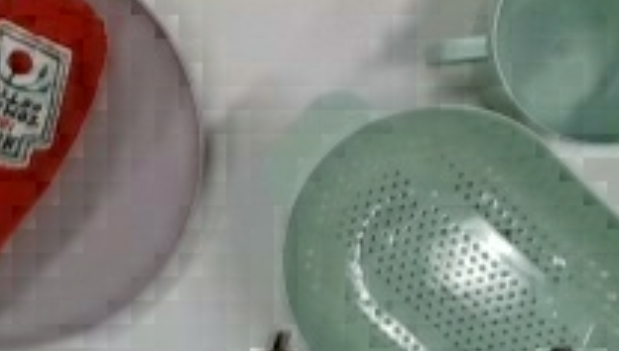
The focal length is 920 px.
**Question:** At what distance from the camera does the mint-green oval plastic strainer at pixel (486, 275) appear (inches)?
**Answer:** 22.0 inches

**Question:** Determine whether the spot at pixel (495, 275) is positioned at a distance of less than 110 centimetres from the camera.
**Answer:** Yep

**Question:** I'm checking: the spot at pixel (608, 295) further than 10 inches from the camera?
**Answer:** Yep

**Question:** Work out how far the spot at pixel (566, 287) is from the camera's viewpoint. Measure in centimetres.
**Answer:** 55.6 centimetres

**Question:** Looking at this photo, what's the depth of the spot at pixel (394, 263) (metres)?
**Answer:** 0.555 metres

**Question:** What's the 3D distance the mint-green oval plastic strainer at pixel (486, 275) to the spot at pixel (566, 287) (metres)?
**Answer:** 0.047 metres

